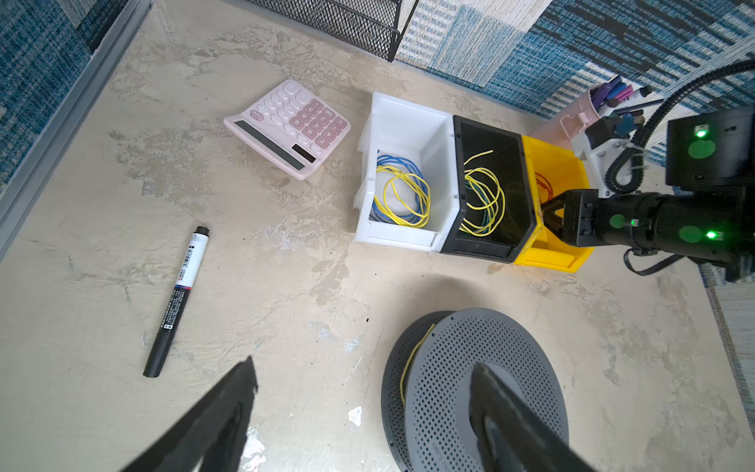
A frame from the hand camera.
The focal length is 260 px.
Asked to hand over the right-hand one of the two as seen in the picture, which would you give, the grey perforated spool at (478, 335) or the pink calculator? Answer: The grey perforated spool.
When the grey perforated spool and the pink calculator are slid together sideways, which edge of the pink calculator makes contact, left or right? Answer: Right.
